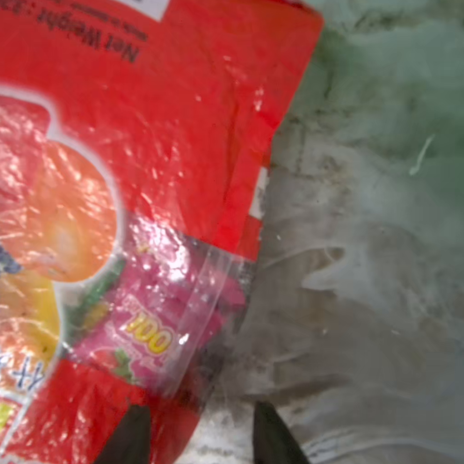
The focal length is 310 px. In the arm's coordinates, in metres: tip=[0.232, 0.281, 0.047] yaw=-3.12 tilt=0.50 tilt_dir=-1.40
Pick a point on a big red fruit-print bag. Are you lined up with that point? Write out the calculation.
Big red fruit-print bag: pixel (24, 130)
Where the gripper would land: (210, 377)
Offset right in the picture ≈ -0.043 m
Offset up in the picture ≈ 0.076 m
Picture right, in the arm's axes = (cos(yaw), sin(yaw)) = (cos(-3.12), sin(-3.12)) = (-1.000, -0.022)
Picture up, in the arm's axes = (-sin(yaw), cos(yaw)) = (0.022, -1.000)
Move = offset right × picture right + offset up × picture up = -0.043 × (-1.000, -0.022) + 0.076 × (0.022, -1.000) = (0.045, -0.075) m
Target = tip + move = (0.232, 0.281) + (0.045, -0.075) = (0.277, 0.206) m
Length of the move = √(0.045² + (-0.075)²) = 0.087 m
Lined up (within 0.02 m)? 0.087 ≥ 0.02, so no
